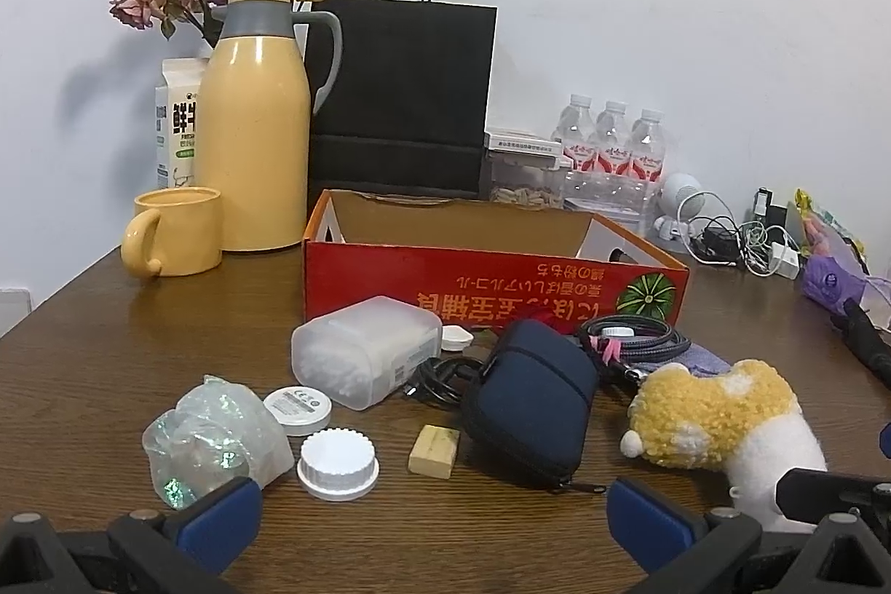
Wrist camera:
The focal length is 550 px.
Query: If the two vertical halves of the frame changed places, would the yellow-and-white plush toy be found to the right of the centre line?
Result: No.
Query: From the camera's view, would pushing the yellow-and-white plush toy on its right side make it slide toward the wooden block at pixel <432, 457>?
Result: Yes.
